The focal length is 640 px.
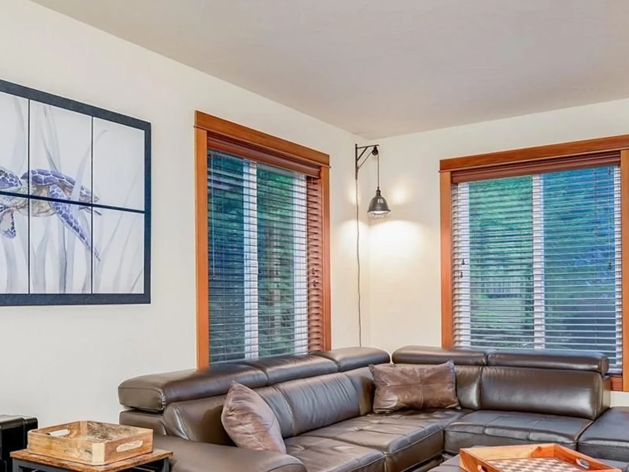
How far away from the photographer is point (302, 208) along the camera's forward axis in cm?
502

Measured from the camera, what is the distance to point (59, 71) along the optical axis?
10.3 feet

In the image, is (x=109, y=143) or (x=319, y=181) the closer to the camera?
(x=109, y=143)

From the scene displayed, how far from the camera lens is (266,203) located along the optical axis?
15.2ft

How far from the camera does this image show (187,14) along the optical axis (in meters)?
3.18

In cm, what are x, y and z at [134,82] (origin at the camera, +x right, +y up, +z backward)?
(-96, 80, -354)

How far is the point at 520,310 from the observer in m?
4.90

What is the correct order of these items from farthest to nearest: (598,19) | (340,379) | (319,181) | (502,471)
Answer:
(319,181)
(340,379)
(598,19)
(502,471)

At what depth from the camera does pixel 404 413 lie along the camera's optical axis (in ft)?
13.8

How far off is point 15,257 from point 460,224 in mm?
3490

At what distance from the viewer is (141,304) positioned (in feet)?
11.3

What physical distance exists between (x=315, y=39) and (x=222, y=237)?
1387mm

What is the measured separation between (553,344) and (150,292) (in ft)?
9.87

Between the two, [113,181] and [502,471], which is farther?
[113,181]

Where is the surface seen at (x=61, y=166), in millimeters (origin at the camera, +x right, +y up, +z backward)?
(-1184, 315, -3076)

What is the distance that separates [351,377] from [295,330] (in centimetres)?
71

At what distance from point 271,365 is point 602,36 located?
2.57 metres

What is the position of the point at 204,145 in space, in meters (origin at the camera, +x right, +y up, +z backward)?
(-0.66, 0.53, -3.95)

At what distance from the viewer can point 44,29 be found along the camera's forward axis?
311 cm

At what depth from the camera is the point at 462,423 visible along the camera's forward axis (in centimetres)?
385

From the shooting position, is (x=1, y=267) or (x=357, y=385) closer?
(x=1, y=267)

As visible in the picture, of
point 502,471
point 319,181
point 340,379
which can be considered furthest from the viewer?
point 319,181

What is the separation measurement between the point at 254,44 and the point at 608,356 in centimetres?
317
